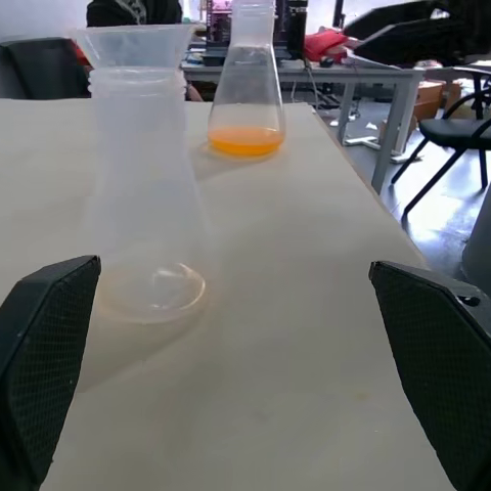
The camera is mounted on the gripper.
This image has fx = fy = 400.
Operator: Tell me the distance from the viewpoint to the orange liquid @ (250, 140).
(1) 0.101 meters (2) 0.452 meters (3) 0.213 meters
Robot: 2
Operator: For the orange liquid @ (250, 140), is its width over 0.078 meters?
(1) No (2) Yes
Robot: 1
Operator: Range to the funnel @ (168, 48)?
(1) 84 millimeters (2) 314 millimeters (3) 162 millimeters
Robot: 3
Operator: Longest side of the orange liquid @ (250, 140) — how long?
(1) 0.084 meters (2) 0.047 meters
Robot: 1
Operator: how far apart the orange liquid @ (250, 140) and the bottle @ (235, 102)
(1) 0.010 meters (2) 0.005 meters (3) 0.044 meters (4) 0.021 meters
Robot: 3
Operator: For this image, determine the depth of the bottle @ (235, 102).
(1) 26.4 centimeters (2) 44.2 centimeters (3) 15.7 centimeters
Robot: 2
